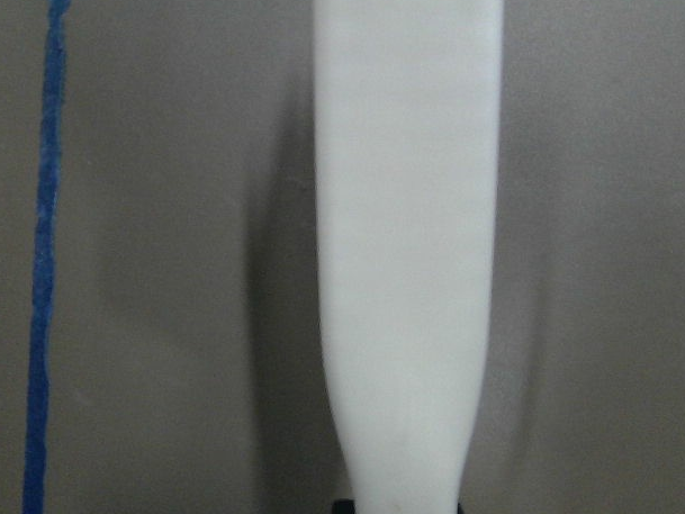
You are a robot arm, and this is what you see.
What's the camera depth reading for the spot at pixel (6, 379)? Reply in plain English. Roughly 23.3 cm from the viewpoint.
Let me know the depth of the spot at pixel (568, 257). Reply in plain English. 21.7 cm from the camera.
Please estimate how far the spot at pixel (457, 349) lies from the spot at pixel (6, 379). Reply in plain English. 21.6 cm or so.
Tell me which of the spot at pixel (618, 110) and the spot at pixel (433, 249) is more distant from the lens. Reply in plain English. The more distant is the spot at pixel (618, 110).
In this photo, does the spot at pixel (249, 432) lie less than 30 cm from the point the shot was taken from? yep
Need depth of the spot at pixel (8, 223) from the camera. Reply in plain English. I'd estimate 22.8 cm.
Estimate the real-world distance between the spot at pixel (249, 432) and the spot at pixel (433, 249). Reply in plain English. About 15.8 cm, straight-line.
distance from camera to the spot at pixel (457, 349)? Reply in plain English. 11.0 cm from the camera.
